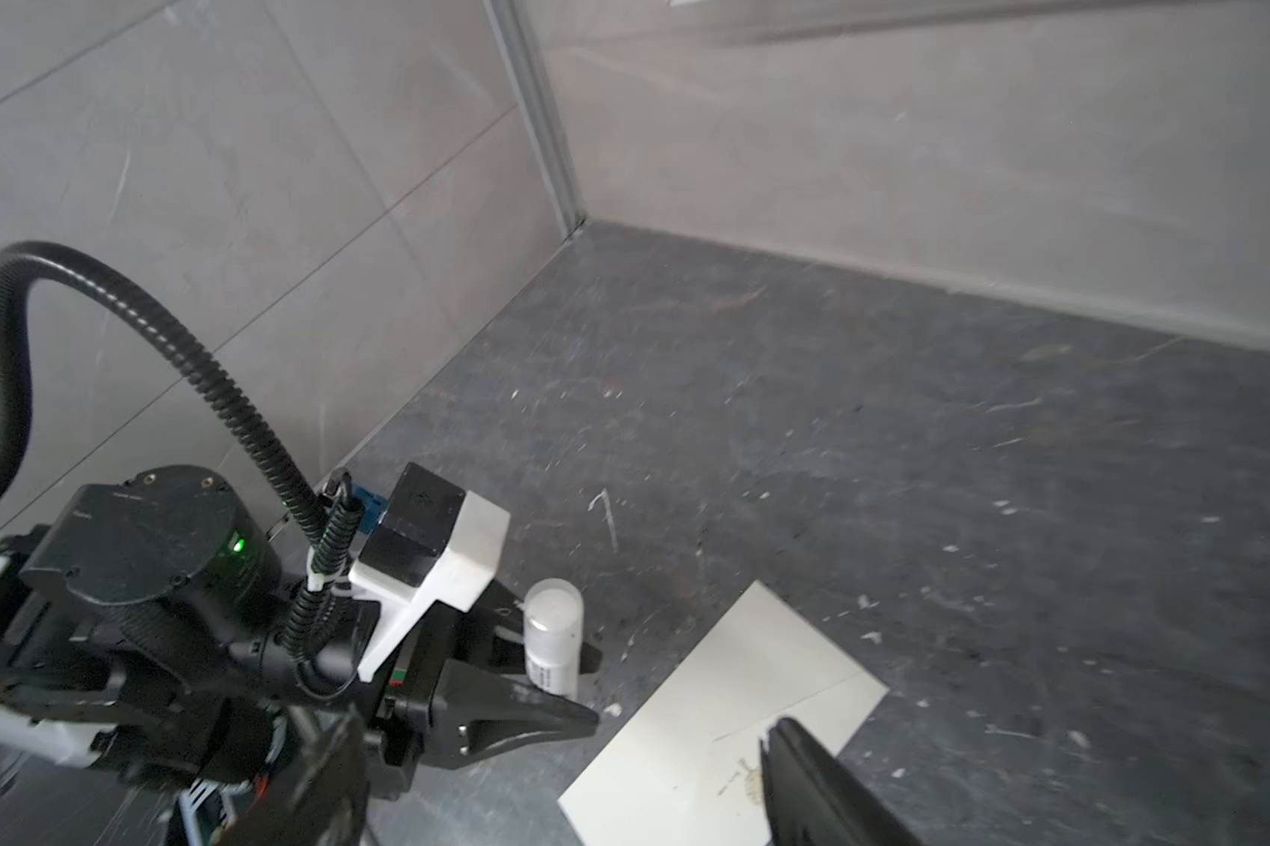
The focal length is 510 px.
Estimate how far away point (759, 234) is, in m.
0.659
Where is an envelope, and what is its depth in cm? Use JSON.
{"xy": [691, 725], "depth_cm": 37.0}
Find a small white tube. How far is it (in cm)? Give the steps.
Location: (554, 627)
Edge pixels: (552, 578), (552, 693)
Size in pixels = 693 - 578 = 115 px
Real size ≈ 5.0 cm
Distance = focal length * real size / size in pixels = 510 * 5.0 / 115 = 22.2 cm
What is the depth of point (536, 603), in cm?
22.2
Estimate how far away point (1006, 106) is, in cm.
42.1
